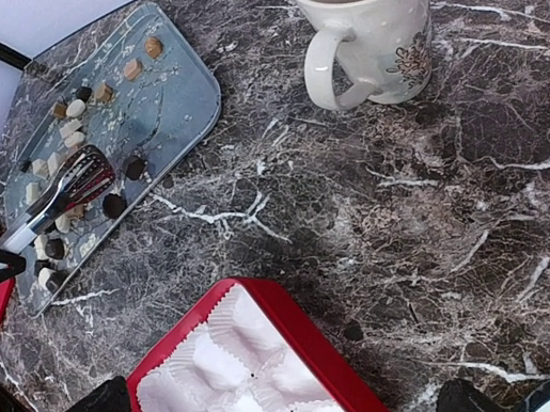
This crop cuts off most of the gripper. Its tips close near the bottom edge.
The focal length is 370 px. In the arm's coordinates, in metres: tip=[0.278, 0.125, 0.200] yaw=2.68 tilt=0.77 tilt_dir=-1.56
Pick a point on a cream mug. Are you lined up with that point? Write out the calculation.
Cream mug: at (367, 11)
Going straight down, the gripper lands at: (384, 338)
Gap right in the picture ≈ 0.026 m, ignoring height (the point only appears left of the landing spot because of the viewpoint)
Gap up in the picture ≈ 0.182 m
Picture right, in the arm's axes = (cos(yaw), sin(yaw)) = (cos(2.68), sin(2.68)) = (-0.895, 0.445)
Picture up, in the arm's axes = (-sin(yaw), cos(yaw)) = (-0.445, -0.895)
Move = gap right × picture right + gap up × picture up = 0.026 × (-0.895, 0.445) + 0.182 × (-0.445, -0.895) = (-0.104, -0.151) m
Target = tip + move = (0.278, 0.125) + (-0.104, -0.151) = (0.174, -0.026) m
Length of the move = √((-0.104)² + (-0.151)²) = 0.183 m
Lined up (within 0.02 m)? 0.183 ≥ 0.02, so no
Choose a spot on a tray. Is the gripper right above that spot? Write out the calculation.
Tray: at (158, 113)
Going straight down, the gripper lands at: (384, 338)
Gap right in the picture ≈ -0.244 m
Gap up in the picture ≈ 0.246 m
Picture right, in the arm's axes = (cos(yaw), sin(yaw)) = (cos(2.68), sin(2.68)) = (-0.895, 0.445)
Picture up, in the arm's axes = (-sin(yaw), cos(yaw)) = (-0.445, -0.895)
Move = gap right × picture right + gap up × picture up = -0.244 × (-0.895, 0.445) + 0.246 × (-0.445, -0.895) = (0.109, -0.329) m
Target = tip + move = (0.278, 0.125) + (0.109, -0.329) = (0.387, -0.204) m
Length of the move = √(0.109² + (-0.329)²) = 0.347 m
Lined up (within 0.02 m)? 0.347 ≥ 0.02, so no
